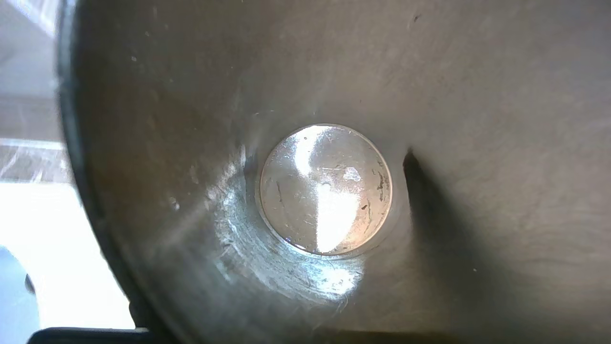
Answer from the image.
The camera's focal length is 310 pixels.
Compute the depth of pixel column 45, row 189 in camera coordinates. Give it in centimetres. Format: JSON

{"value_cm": 50.3}

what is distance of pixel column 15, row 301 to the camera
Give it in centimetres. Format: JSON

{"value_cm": 45.6}

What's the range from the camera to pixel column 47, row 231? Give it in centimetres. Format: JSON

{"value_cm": 48.6}

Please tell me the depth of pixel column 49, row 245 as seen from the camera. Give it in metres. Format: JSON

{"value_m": 0.481}

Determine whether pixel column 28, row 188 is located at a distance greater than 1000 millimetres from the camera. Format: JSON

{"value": false}

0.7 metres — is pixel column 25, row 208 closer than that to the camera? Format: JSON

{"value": true}

